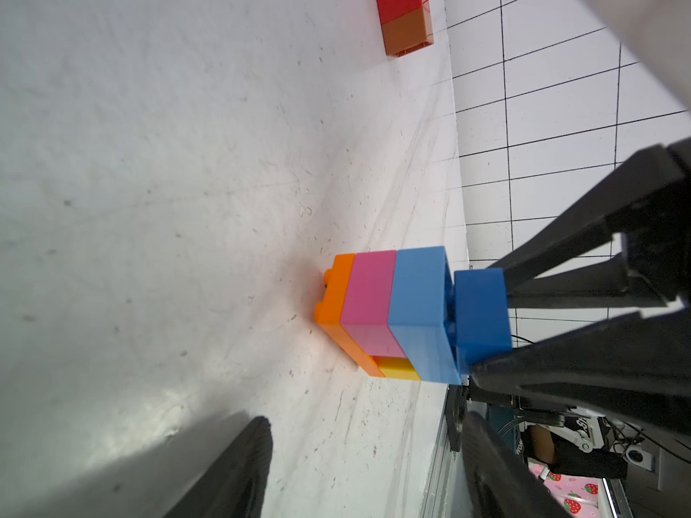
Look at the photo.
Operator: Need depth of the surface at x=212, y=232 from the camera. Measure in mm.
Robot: 84 millimeters
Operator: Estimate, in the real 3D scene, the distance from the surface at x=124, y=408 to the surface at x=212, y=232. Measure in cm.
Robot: 4.3 centimeters
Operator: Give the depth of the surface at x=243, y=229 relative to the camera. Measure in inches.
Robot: 3.7 inches
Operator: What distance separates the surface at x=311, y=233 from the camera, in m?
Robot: 0.127 meters
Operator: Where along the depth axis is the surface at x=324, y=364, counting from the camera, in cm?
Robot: 13.1 centimeters
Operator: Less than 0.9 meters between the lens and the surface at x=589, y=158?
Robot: yep
